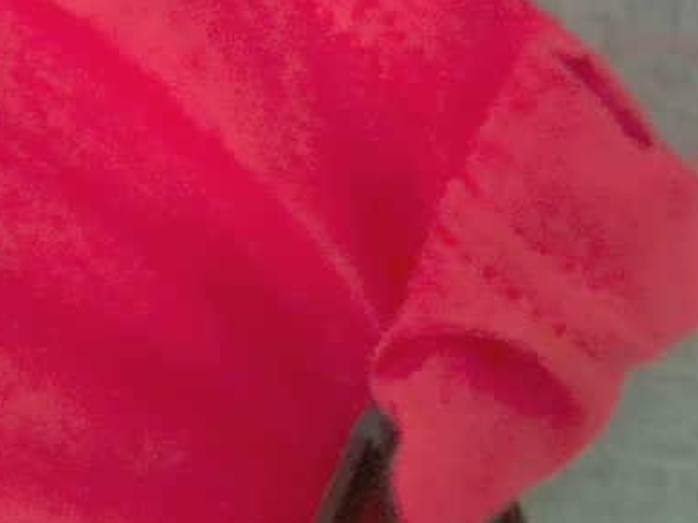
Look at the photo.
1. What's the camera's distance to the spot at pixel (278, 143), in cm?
That's 10.0 centimetres.
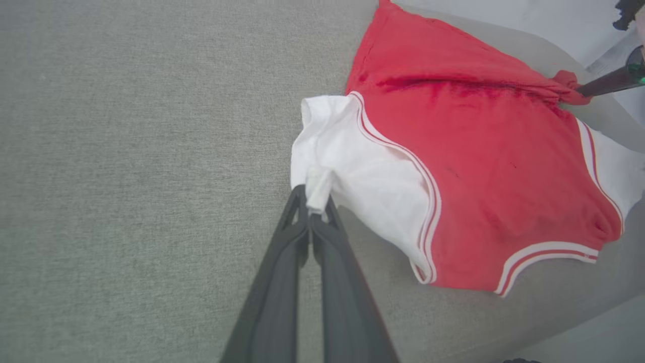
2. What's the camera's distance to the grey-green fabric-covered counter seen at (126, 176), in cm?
That's 16.4 centimetres.
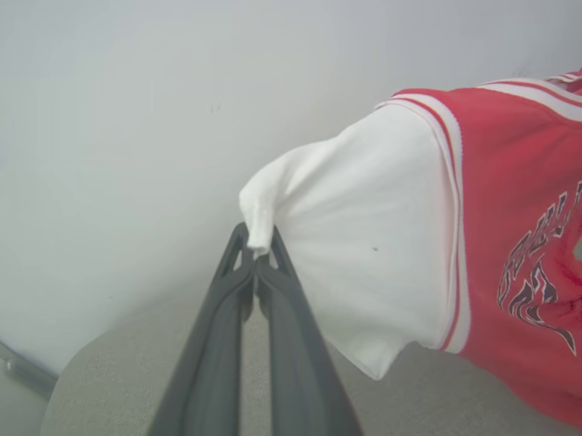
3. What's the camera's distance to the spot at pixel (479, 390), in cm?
That's 31.7 centimetres.
